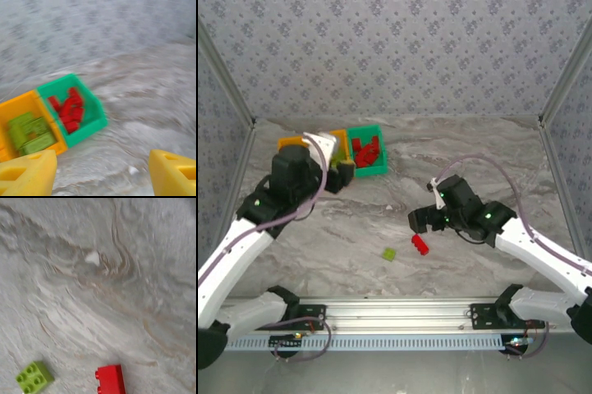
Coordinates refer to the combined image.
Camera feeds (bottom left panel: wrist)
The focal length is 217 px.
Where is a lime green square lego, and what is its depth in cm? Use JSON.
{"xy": [35, 377], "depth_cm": 24.9}
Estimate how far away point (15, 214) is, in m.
0.337
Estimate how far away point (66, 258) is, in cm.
29.6
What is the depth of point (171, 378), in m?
0.231
